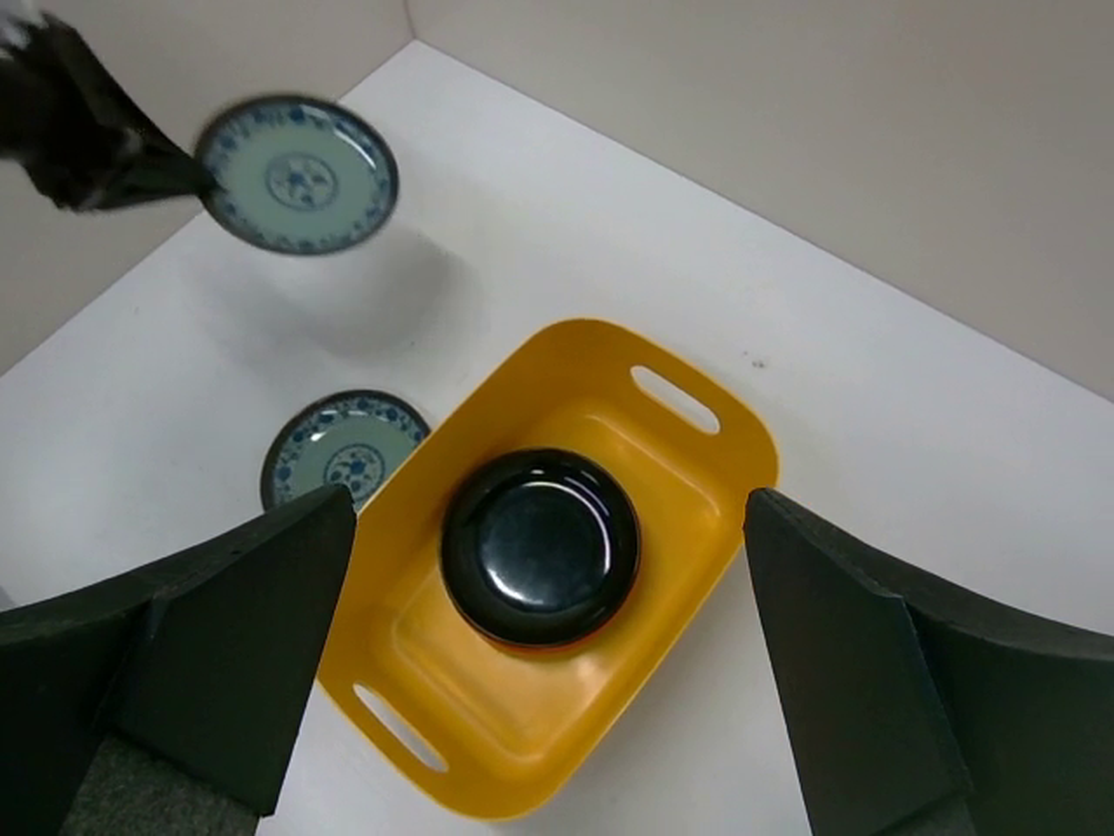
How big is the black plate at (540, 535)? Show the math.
Actual size ≈ 14.6 cm
Edge pixels: (441, 547), (637, 547)
Apparent size = 637 - 441 = 196 px
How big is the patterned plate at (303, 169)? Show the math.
Actual size ≈ 13.3 cm
Edge pixels: (214, 175), (397, 175)
Apparent size = 397 - 214 = 183 px
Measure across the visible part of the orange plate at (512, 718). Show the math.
Actual size ≈ 31.6 cm
Edge pixels: (385, 752), (682, 363)
Apparent size = sqrt((682 - 385)^2 + (752 - 363)^2) = 489 px
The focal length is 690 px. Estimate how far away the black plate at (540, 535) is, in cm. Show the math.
Depth = focal length * actual size / apparent size = 690 * 14.6 / 196 = 51.4 cm
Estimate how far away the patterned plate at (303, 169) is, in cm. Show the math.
Depth = focal length * actual size / apparent size = 690 * 13.3 / 183 = 50.1 cm
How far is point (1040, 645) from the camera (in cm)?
6.4
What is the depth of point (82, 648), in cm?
6.8
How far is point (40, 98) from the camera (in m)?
0.386
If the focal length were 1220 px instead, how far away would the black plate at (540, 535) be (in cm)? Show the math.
Depth = focal length * actual size / apparent size = 1220 * 14.6 / 196 = 90.9 cm
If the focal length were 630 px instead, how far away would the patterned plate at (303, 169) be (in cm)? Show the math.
Depth = focal length * actual size / apparent size = 630 * 13.3 / 183 = 45.8 cm
